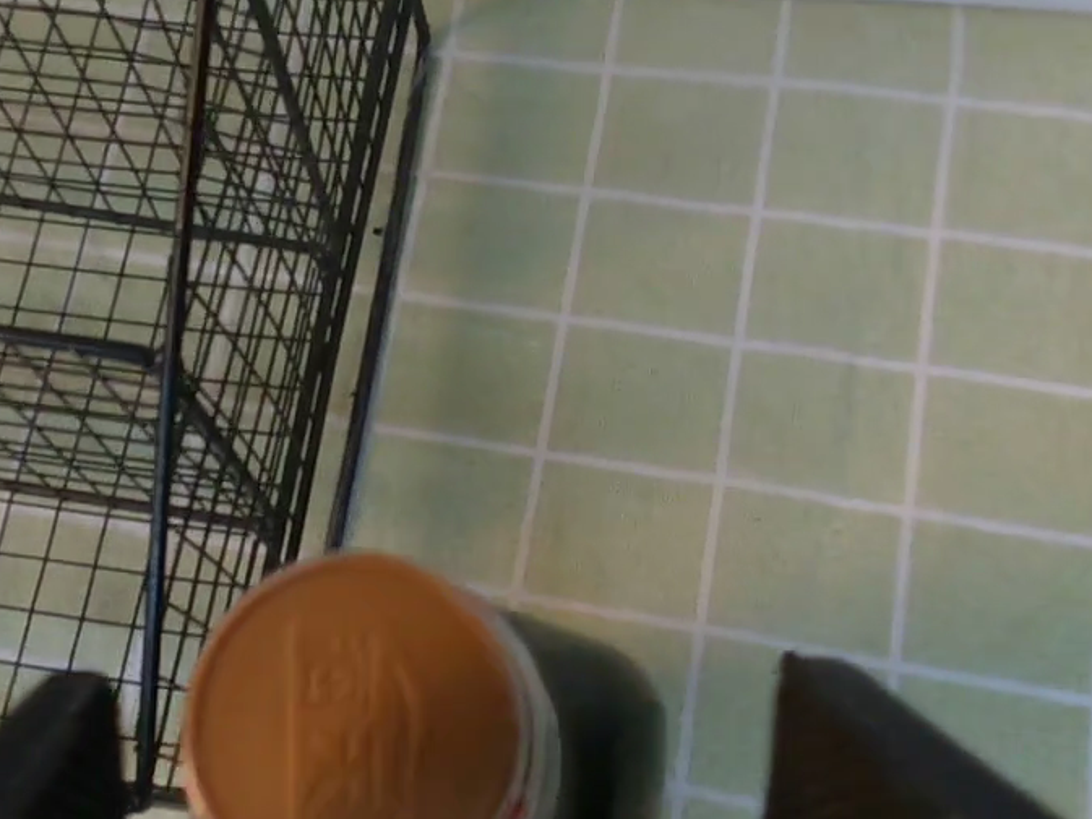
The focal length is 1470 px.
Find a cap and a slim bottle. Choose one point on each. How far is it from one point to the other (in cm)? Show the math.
Cap: at (351, 732), depth ≈ 13.7 cm
Slim bottle: at (422, 740), depth ≈ 13.7 cm
Offset in the image plane ≈ 0.7 cm
Depth offset = 13.7 - 13.7 = 0.0 cm
Straight-line distance = √(offset in the image plane² + depth offset²) = √(0.7² + 0.0²) = 0.7 cm
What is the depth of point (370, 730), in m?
0.137
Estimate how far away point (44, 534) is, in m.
0.419
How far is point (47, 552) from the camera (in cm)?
41.5
